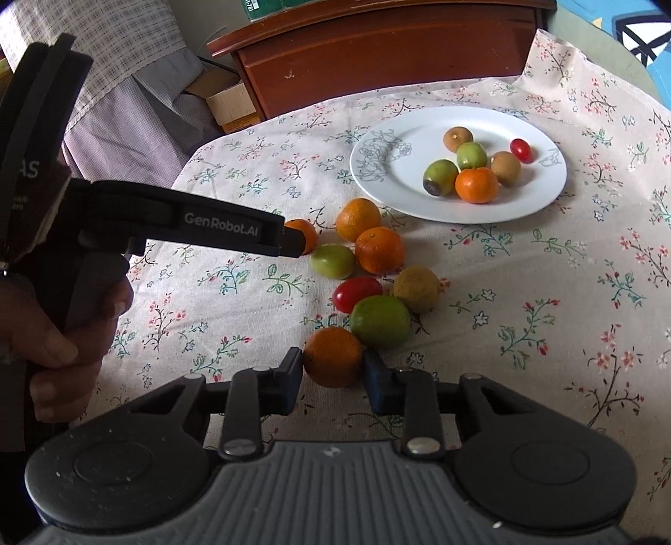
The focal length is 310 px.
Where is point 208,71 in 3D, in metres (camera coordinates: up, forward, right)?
(0.530, 0.612, -0.311)

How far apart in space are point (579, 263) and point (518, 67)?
349 millimetres

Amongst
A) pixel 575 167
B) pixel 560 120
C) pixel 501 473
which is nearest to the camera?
pixel 501 473

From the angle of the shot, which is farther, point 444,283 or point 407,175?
point 407,175

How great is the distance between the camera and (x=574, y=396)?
12.1 cm

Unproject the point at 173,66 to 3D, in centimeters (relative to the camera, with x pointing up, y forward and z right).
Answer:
(45.6, 48.0, -33.4)

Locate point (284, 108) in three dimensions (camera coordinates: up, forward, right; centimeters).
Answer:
(26.5, 42.0, -7.2)

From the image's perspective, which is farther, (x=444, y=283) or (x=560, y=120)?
(x=560, y=120)

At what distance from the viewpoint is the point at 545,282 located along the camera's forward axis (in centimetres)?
16.7

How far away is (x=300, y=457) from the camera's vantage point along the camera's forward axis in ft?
0.178

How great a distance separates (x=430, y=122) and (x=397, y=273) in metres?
0.210

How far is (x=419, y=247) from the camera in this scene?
0.214m

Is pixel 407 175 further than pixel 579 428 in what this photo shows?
Yes

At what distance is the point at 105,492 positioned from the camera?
3.5cm

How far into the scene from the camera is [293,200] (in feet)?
0.965

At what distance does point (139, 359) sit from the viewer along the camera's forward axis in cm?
22.4

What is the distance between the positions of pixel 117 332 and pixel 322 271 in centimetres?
21.4

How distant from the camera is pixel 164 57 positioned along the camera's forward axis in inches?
17.86

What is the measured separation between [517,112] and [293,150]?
0.283 m

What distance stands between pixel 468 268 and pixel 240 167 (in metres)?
0.314

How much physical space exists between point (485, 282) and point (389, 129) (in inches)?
8.31

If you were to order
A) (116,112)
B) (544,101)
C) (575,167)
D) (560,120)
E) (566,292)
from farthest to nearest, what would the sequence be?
1. (116,112)
2. (544,101)
3. (560,120)
4. (575,167)
5. (566,292)

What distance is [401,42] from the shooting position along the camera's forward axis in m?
0.323
